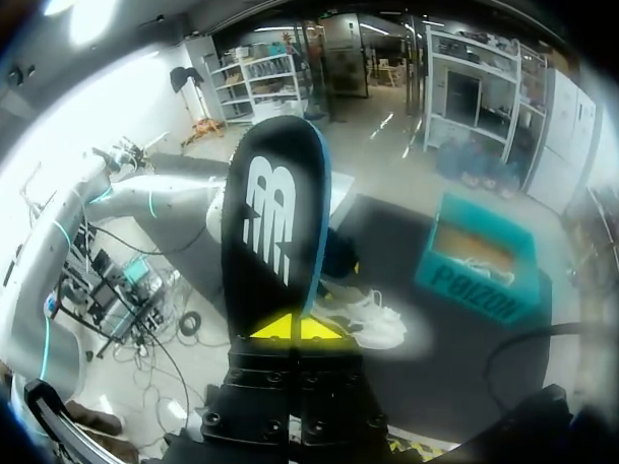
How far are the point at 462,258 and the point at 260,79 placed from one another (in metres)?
4.21

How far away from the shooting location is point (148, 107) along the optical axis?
2809 mm

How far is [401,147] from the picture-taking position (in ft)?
8.82

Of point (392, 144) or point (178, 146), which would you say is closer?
point (392, 144)

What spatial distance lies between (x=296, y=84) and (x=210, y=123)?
255.3 cm

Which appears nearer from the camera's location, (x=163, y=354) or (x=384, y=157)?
(x=163, y=354)

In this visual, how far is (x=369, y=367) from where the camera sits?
17.73 inches

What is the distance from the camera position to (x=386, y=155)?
2.57 meters

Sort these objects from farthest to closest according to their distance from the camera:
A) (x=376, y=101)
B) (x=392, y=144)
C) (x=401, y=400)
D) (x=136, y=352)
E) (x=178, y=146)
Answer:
(x=376, y=101), (x=178, y=146), (x=392, y=144), (x=136, y=352), (x=401, y=400)

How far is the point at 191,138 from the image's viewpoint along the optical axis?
160.23 inches

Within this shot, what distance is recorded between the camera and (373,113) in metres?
3.74

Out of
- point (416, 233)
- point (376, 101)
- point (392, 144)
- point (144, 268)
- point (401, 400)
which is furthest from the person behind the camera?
point (376, 101)

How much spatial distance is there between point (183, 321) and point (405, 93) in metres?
6.89

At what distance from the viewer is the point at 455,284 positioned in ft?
1.57

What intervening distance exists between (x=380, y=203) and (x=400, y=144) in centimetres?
246.8

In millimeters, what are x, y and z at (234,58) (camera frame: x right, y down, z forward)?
(-1560, -3786, 3297)

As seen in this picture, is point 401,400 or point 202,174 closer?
point 401,400

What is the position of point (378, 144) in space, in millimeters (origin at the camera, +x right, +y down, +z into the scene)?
(1002, -1258, 2805)

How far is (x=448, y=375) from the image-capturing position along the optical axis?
38.1 cm

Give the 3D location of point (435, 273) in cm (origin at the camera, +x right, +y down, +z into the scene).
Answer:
(34.7, 11.1, 50.8)

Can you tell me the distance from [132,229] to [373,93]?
6.31 meters

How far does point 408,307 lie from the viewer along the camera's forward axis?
540mm

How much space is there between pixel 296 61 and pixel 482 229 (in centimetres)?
337.7
